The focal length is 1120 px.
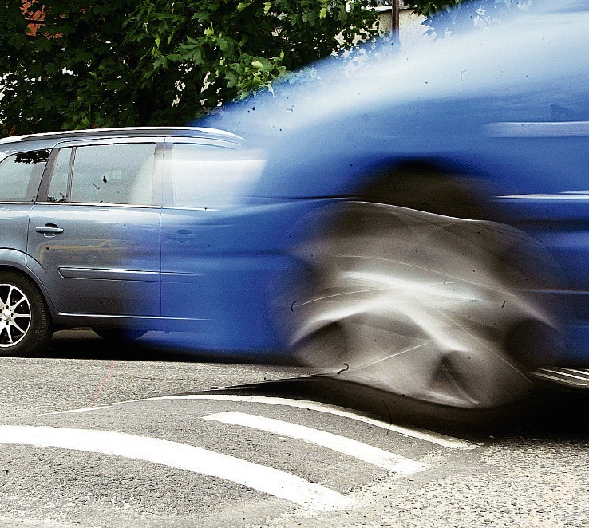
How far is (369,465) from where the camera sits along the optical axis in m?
4.75

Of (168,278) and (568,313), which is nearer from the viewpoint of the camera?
(568,313)

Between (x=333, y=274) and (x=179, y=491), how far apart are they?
1.70m

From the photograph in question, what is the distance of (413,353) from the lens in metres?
5.37

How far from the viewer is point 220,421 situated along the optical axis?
547 centimetres

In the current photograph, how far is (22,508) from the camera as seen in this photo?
4.08 meters

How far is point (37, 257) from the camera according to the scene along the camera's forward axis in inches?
340

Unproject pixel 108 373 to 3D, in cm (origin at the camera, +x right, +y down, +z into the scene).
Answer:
(-127, 75, 770)

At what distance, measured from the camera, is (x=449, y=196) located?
5226mm

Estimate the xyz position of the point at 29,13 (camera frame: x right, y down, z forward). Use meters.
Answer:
(-3.27, -3.08, 13.88)

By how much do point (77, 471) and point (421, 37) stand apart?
9.12m

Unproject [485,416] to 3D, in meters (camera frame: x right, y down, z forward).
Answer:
(1.00, 0.80, 5.86)

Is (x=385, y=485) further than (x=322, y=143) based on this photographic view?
No

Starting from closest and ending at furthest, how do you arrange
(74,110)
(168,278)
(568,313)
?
(568,313), (168,278), (74,110)

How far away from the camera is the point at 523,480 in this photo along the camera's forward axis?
4510 mm

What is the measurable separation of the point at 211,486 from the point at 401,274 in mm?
1580

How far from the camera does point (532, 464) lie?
4802 mm

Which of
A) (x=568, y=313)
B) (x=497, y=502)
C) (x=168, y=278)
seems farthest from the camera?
(x=168, y=278)

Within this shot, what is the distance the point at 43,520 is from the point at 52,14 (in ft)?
34.5

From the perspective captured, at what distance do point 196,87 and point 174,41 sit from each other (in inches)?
26.2

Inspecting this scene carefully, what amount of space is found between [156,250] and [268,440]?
3.29 meters

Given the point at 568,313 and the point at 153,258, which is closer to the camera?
the point at 568,313

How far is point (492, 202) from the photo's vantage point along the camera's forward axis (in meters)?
5.10
